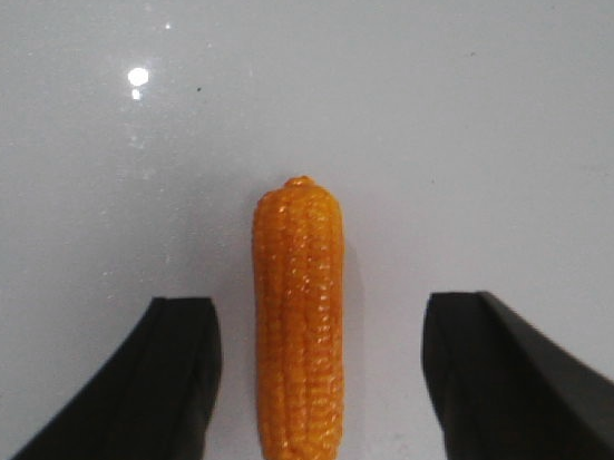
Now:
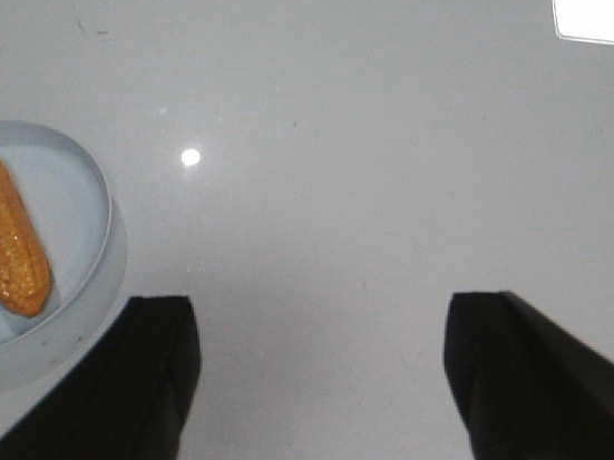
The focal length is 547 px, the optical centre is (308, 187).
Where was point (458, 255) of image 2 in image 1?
[443, 272]
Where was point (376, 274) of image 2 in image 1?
hidden
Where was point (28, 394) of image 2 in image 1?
out of view
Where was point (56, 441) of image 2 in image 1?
on the gripper
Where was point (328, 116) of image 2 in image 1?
[244, 74]
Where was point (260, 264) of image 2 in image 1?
hidden
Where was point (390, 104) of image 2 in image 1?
[334, 47]
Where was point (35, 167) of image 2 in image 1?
out of view
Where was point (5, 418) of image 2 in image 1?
out of view
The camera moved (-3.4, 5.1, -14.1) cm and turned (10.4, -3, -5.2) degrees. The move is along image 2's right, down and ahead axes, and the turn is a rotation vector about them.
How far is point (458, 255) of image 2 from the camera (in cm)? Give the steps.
Same point in image 1: (443, 272)
Lens distortion: small
Corrected for the turn = (443, 272) rotated by (-10.4, 3, 5.2) degrees = (468, 394)
Parallax in y = 394 - 255 = 139 px
Pixels from centre = 394 - 187 = 207 px
Depth = (focal length × move down - pixels from centre × move ahead) / parallax = (547 × 5.1 - 207 × (-14.1)) / 139 = (2789.7 - (-2918.7)) / 139 = 5708.4 / 139 = 41.1 cm
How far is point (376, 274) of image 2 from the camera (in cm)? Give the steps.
Same point in image 1: hidden, so can't triangulate
Estimated depth ≈ 40.3 cm
